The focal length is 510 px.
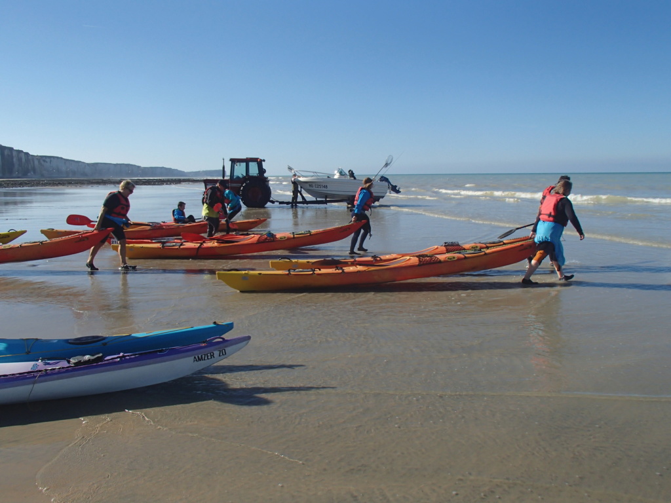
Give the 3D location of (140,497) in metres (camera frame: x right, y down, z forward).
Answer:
(-0.94, 1.19, 2.46)

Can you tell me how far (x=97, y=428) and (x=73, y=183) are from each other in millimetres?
60143

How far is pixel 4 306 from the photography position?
19.8 ft

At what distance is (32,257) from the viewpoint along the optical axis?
851 cm

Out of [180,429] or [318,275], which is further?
[318,275]

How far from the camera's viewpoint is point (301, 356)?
166 inches

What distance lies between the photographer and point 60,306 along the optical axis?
5.99m

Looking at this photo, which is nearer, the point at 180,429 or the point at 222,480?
the point at 222,480

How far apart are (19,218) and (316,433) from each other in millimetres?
17153

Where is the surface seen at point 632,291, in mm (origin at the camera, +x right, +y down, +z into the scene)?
(3763, 502, 6461)

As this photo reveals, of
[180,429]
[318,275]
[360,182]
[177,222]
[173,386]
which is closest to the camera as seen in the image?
[180,429]

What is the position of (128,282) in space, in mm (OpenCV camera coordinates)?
(-2999, 452, 7402)

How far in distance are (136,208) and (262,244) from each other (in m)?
14.7

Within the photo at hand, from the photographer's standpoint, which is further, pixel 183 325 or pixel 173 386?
pixel 183 325

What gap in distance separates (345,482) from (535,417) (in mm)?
1344

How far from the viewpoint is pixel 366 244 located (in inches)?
433

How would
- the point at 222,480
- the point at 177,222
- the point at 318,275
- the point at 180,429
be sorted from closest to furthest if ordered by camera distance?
the point at 222,480 < the point at 180,429 < the point at 318,275 < the point at 177,222

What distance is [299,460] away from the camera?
2.73m

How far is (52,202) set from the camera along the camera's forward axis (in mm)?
24656

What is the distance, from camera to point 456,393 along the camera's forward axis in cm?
350

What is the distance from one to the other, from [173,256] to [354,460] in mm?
7356

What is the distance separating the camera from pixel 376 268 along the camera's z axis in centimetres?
665

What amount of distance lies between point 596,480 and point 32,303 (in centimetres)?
614
